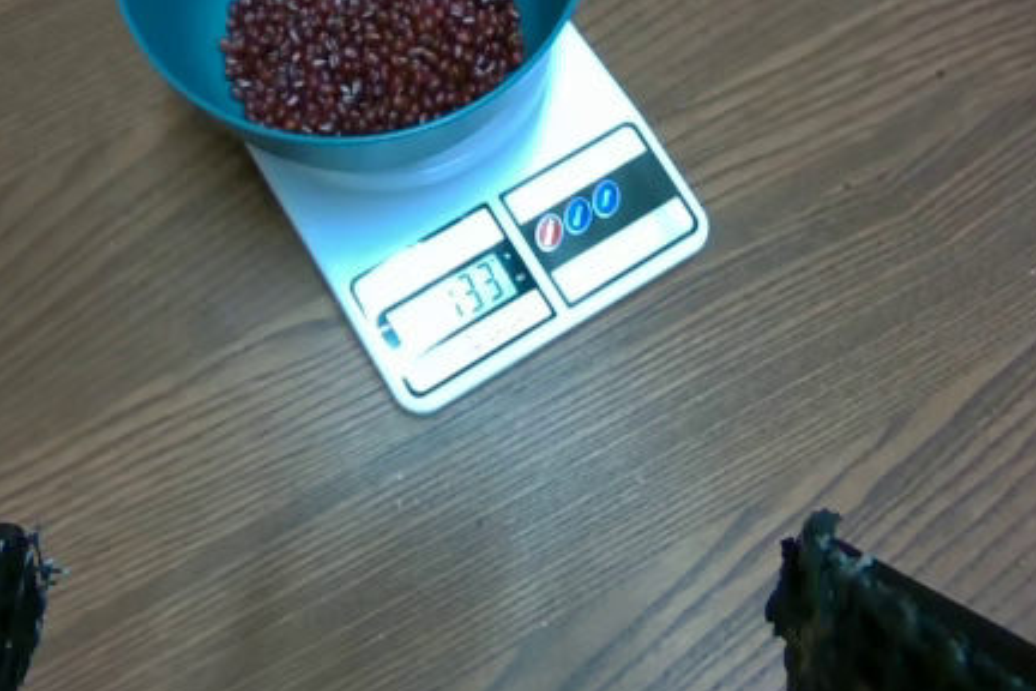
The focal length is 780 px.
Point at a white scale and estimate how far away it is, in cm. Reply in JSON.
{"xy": [478, 245], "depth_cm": 32.5}
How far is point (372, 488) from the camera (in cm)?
32.0
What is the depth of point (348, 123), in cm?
30.6
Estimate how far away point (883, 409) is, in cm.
32.2
